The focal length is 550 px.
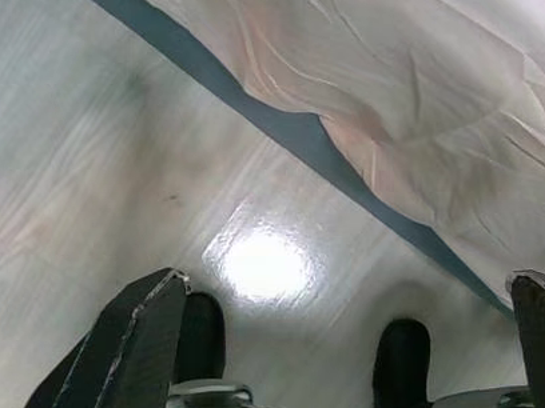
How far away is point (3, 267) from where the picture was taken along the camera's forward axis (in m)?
0.641

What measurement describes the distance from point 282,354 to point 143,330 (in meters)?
0.600

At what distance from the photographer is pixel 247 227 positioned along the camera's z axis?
67.0 centimetres

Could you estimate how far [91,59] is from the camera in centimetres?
67.4

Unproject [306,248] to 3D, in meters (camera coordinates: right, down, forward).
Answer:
(0.042, 0.055, 0.672)

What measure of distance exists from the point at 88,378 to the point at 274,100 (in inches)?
15.71

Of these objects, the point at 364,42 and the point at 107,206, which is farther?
the point at 107,206

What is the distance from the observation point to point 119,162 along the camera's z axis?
663mm

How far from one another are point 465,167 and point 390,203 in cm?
13.4

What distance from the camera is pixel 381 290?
0.674 m

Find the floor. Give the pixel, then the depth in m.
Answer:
[0, 155], 0.659 m

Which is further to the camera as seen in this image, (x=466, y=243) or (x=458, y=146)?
(x=466, y=243)

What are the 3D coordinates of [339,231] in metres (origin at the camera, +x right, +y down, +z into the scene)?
(0.084, 0.034, 0.675)

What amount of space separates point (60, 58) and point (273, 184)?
293mm

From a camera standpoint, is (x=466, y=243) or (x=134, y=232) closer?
(x=466, y=243)

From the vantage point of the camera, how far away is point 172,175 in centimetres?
66.6

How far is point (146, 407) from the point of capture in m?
0.085

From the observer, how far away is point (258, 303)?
663 millimetres
